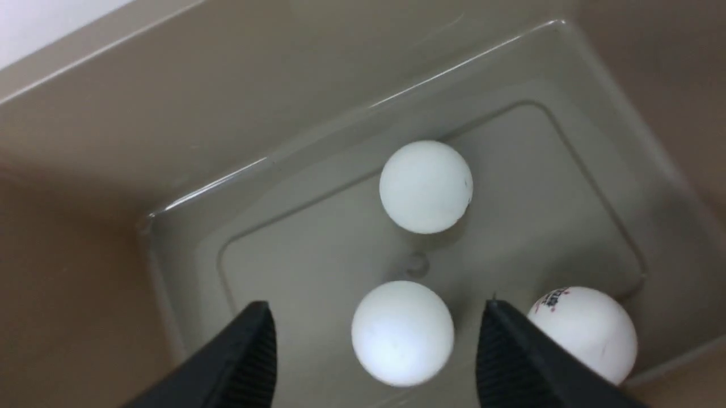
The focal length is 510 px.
Is the distance from the camera to point column 621, row 310 greater than the distance to point column 239, row 347?
A. Yes B. No
Answer: A
Looking at this photo, what's the depth of point column 103, row 229?
A. 23.6 cm B. 42.6 cm
Answer: A
Am I right that point column 17, row 182 is closer to the camera than point column 564, row 217, or not?
A. No B. Yes
Answer: B
